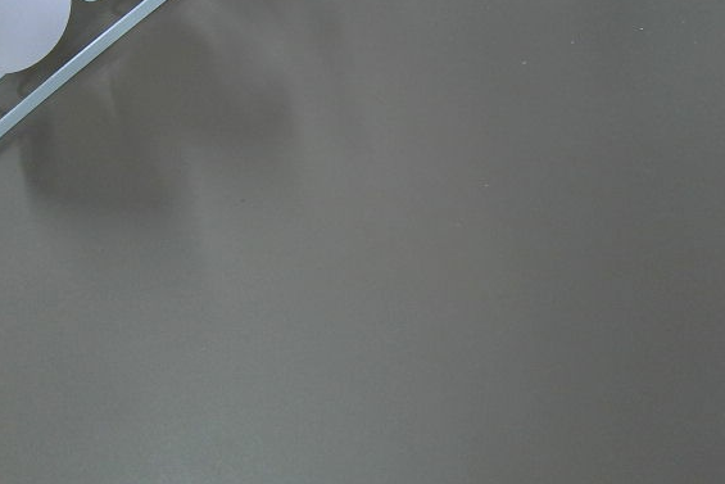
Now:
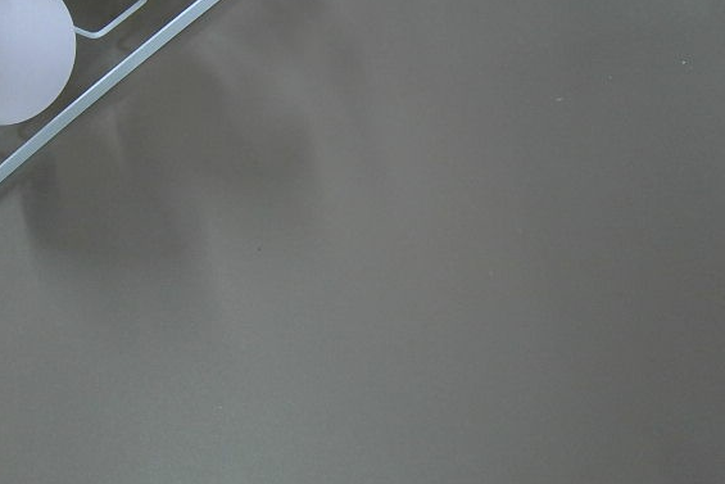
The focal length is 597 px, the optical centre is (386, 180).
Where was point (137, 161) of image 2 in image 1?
[129, 117]
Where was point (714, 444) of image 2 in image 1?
[665, 386]
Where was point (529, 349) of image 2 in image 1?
[493, 296]
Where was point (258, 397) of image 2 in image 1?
[240, 339]
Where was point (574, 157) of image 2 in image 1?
[537, 116]
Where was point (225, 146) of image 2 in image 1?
[211, 105]
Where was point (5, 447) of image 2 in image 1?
[2, 386]
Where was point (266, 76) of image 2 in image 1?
[250, 39]
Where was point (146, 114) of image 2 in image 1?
[138, 74]
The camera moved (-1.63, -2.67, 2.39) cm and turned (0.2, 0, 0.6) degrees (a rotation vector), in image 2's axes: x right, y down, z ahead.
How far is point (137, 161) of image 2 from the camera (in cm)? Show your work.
Match in image 1: (129, 117)
Lens distortion: small
With the camera's turn undone = (129, 117) rotated by (-0.2, 0, -0.6) degrees = (128, 122)
Shift in y = 122 − 161 = -39 px
Pixels from centre = 122 − 180 = -58 px
Depth = (focal length × move down − pixels from centre × move ahead) / shift = (597 × (-2.67) − (-58) × 2.39) / (-39) = (-1593.99 − (-138.62)) / (-39) = -1455.37 / (-39) = 37.3 cm
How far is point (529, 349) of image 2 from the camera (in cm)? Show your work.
Match in image 1: (493, 296)
Lens distortion: small
With the camera's turn undone = (493, 296) rotated by (-0.2, 0, -0.6) degrees = (494, 297)
Shift in y = 297 − 349 = -52 px
Pixels from centre = 297 − 180 = 117 px
Depth = (focal length × move down − pixels from centre × move ahead) / shift = (597 × (-2.67) − 117 × 2.39) / (-52) = (-1593.99 − 279.63) / (-52) = -1873.62 / (-52) = 36.0 cm
